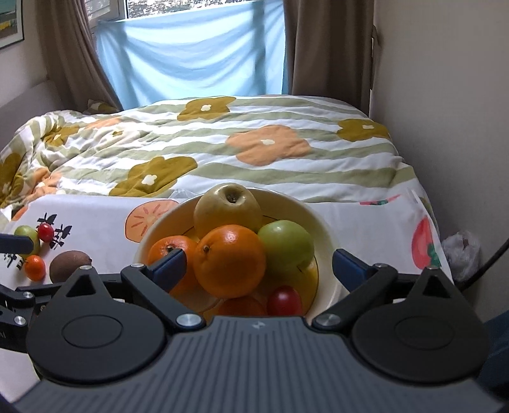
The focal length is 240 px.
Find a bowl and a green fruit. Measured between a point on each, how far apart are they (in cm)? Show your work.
Bowl: pixel (276, 205), depth ≈ 27.4 cm
Green fruit: pixel (289, 246), depth ≈ 19.9 cm
Offset in the image plane ≈ 3.2 cm
Depth offset = 27.4 - 19.9 = 7.5 cm
Straight-line distance = √(offset in the image plane² + depth offset²) = √(3.2² + 7.5²) = 8.2 cm
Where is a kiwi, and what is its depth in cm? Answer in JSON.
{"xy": [66, 263], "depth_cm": 19.8}
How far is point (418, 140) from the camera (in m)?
0.80
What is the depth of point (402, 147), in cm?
93.6
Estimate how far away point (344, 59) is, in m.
1.14
